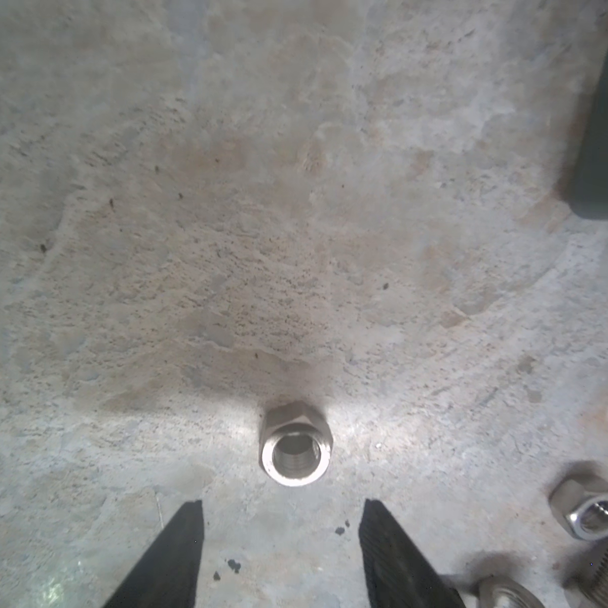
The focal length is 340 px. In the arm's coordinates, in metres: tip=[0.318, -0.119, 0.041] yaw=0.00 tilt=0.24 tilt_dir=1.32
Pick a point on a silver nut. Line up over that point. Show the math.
Silver nut: pixel (294, 440)
Going straight down, the gripper lands at: (275, 457)
Gap right in the picture ≈ 0.007 m
Gap up in the picture ≈ 0.003 m
Picture right, in the arm's axes = (cos(yaw), sin(yaw)) = (cos(0.00), sin(0.00)) = (1.000, 0.000)
Picture up, in the arm's axes = (-sin(yaw), cos(yaw)) = (0.000, 1.000)
Move = gap right × picture right + gap up × picture up = 0.007 × (1.000, 0.000) + 0.003 × (0.000, 1.000) = (0.007, 0.003) m
Goal = tip + move = (0.318, -0.119) + (0.007, 0.003) = (0.325, -0.116) m
Length of the move = √(0.007² + 0.003²) = 0.008 m
Already lined up (within 0.02 m)? 0.008 < 0.02, so yes
